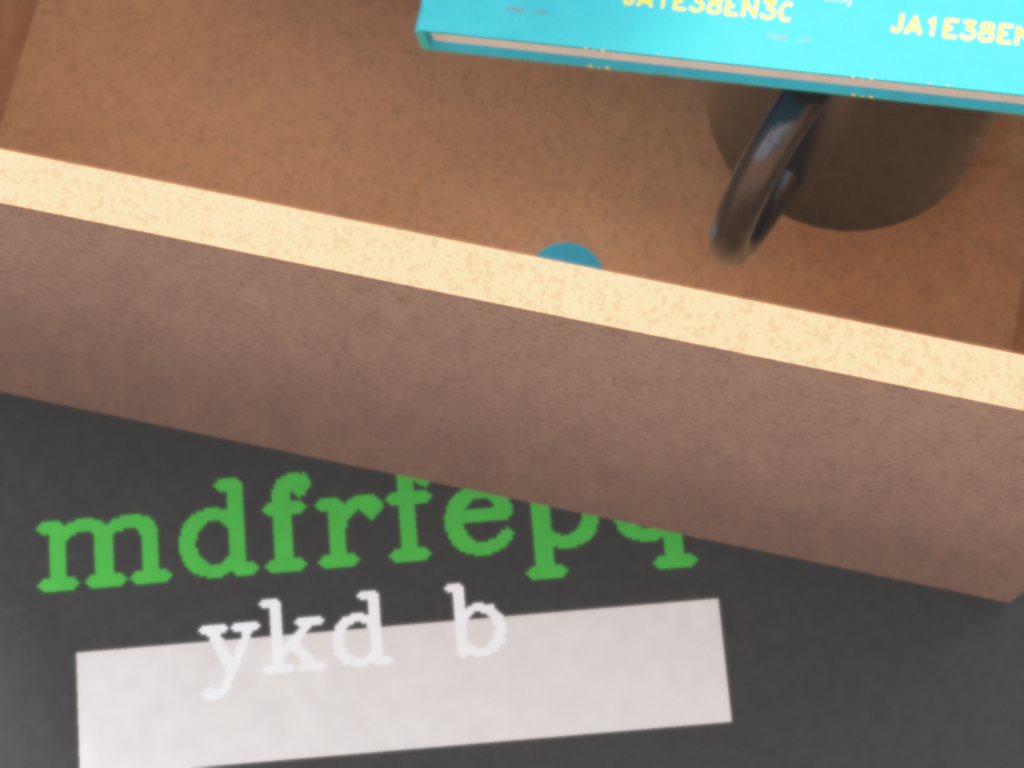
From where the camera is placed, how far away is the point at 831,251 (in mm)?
582

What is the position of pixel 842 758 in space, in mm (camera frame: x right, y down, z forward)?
(84, 95, 549)

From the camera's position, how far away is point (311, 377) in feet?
1.60

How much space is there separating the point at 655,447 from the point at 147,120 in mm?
192

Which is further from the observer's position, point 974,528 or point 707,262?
point 707,262

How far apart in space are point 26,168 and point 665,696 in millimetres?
228

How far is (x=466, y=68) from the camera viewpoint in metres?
0.60

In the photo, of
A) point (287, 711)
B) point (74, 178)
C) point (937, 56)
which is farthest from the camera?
point (287, 711)

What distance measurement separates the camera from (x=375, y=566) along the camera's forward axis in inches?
22.19

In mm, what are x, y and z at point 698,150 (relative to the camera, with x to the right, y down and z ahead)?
(51, -63, 590)

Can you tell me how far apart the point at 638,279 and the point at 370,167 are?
199mm

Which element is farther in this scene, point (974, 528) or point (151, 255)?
point (974, 528)

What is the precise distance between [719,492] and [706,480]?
0.033 feet

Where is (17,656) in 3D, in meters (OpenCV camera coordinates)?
(-0.127, 0.070, 0.559)

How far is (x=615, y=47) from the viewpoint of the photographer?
1.562ft

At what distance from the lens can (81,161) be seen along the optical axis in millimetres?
591

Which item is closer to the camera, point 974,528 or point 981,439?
point 981,439

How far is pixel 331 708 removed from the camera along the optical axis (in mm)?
554

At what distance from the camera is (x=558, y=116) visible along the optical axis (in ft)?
1.95

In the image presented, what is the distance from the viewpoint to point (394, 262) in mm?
406

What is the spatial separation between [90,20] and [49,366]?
0.12 meters

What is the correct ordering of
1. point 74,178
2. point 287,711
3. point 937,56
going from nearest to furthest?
point 74,178 → point 937,56 → point 287,711

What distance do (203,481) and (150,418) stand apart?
0.02m
